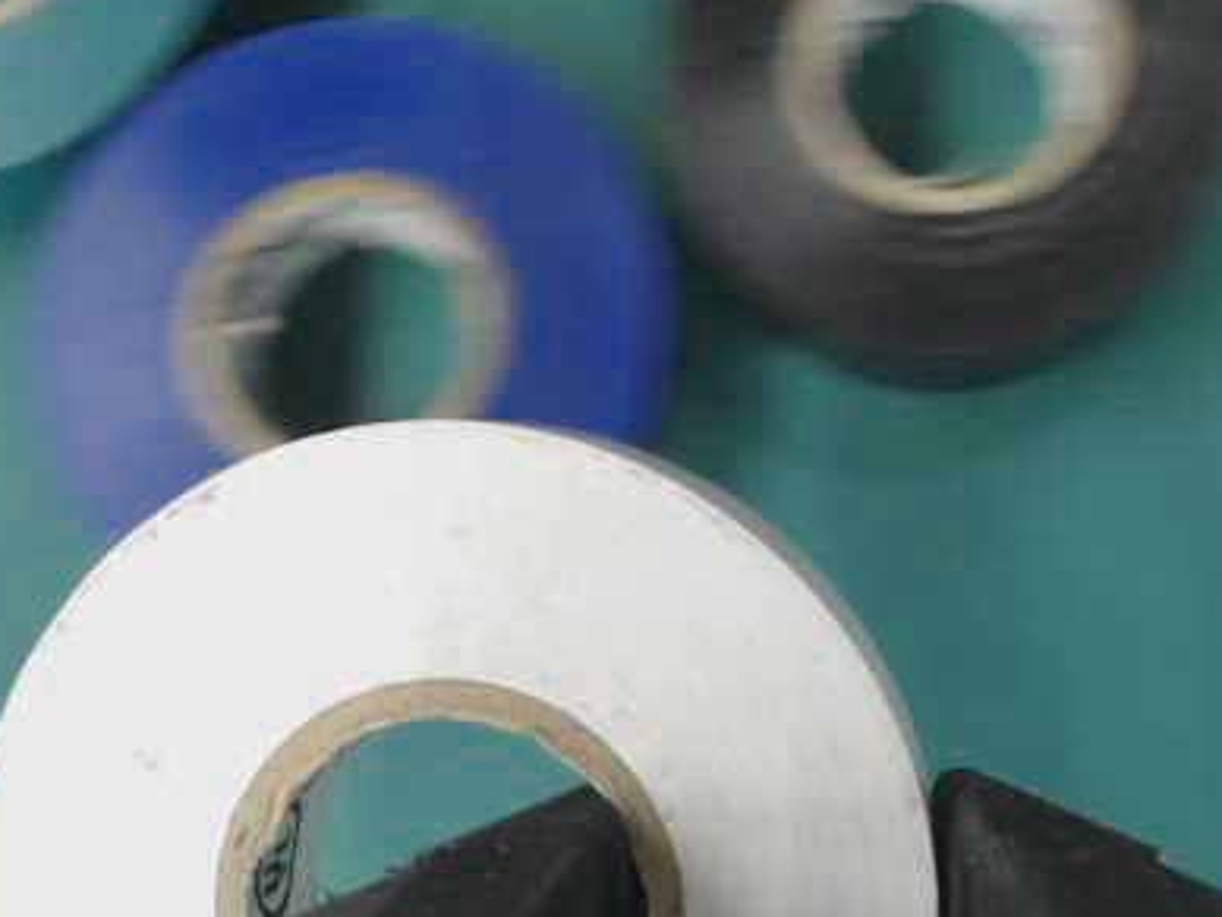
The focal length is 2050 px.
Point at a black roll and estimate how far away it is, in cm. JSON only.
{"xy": [933, 282], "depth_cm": 23.5}
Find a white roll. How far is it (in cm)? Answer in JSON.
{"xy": [360, 581], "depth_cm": 14.5}
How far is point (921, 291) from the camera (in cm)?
23.5
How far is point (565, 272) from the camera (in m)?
0.236
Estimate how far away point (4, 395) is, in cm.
25.6
